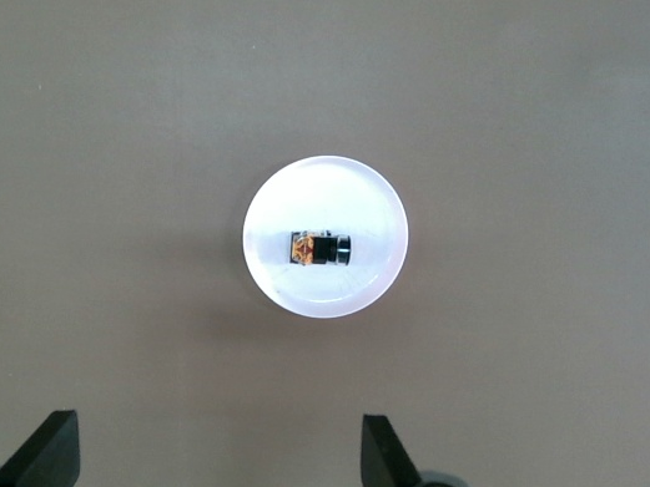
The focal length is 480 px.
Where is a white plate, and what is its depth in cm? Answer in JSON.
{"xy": [334, 193], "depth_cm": 54.8}
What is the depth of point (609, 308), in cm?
56.9
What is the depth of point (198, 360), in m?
0.591
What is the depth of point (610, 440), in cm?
60.2
